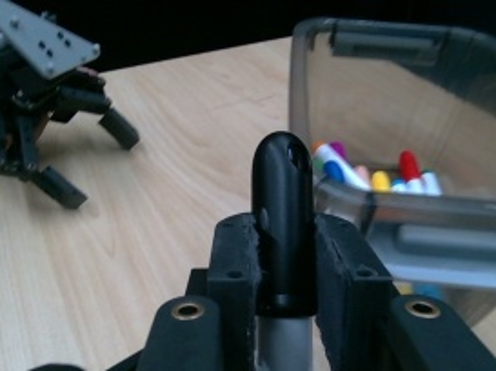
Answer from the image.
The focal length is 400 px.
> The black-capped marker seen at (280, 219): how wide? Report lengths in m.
Somewhere near 0.015 meters.
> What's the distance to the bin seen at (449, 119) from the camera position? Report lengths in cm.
That's 35.0 centimeters.
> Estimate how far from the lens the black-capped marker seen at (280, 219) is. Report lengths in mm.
Estimated at 101 millimeters.
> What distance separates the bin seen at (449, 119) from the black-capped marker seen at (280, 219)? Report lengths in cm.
~31.4 centimeters
